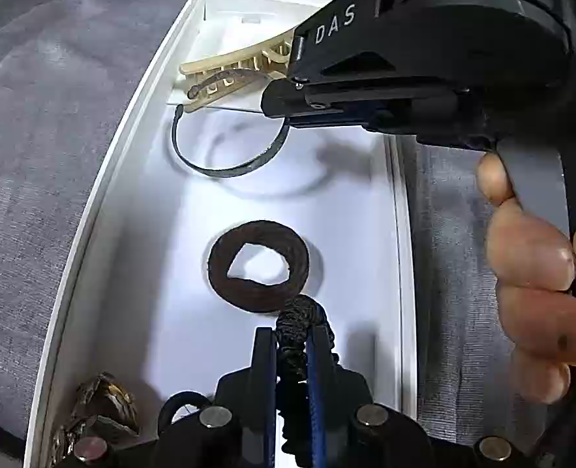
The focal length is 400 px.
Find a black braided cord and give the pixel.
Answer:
[299,317]

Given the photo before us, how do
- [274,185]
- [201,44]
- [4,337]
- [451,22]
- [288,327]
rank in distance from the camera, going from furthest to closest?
[201,44]
[274,185]
[4,337]
[288,327]
[451,22]

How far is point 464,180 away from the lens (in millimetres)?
256

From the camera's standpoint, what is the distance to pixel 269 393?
8.6 centimetres

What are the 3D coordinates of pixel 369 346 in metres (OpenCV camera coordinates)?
(0.037, 0.051, 0.176)

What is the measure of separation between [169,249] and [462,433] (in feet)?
0.549

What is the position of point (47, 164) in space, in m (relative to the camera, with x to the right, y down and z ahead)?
(-0.139, -0.041, 0.200)

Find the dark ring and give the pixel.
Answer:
(259, 265)

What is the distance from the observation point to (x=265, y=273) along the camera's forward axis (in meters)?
0.185

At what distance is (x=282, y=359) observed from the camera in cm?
11.7

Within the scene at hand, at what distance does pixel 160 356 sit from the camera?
16.1 cm

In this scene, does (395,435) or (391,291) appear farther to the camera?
(391,291)

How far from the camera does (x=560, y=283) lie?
0.081 metres

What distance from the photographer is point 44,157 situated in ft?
0.662

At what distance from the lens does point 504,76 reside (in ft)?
0.254

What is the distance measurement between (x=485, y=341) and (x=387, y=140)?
0.119 meters

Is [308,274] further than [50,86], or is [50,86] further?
[50,86]

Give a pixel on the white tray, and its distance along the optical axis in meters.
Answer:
(103, 245), 0.163 meters

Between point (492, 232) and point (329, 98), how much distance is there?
0.074m

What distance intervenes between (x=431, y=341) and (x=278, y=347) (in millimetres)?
97
